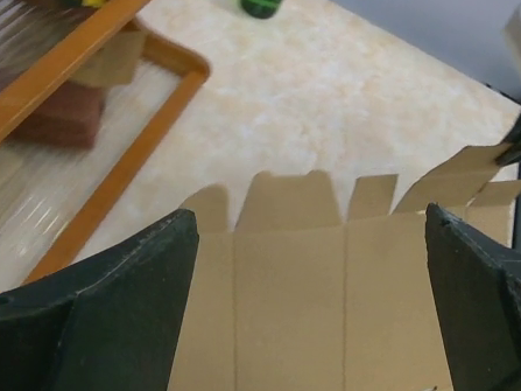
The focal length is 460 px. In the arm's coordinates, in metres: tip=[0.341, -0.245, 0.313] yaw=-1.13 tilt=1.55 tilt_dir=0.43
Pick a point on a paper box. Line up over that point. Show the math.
Paper box: pixel (311, 335)
Spot straight below the gripper: (217, 388)
Offset right in the picture ≈ 0.071 m
Offset up in the picture ≈ 0.042 m
Picture right, in the arm's axes = (cos(yaw), sin(yaw)) = (cos(-1.13), sin(-1.13)) = (0.427, -0.904)
Picture up, in the arm's axes = (-sin(yaw), cos(yaw)) = (0.904, 0.427)
Move = offset right * picture right + offset up * picture up = 0.071 * (0.427, -0.904) + 0.042 * (0.904, 0.427) = (0.068, -0.046) m
Goal = tip + move = (0.341, -0.245) + (0.068, -0.046) = (0.409, -0.291) m
Length of the move = sqrt(0.068^2 + (-0.046)^2) = 0.082 m
Lined up already (within 0.02 m)? 0.082 >= 0.02, so no
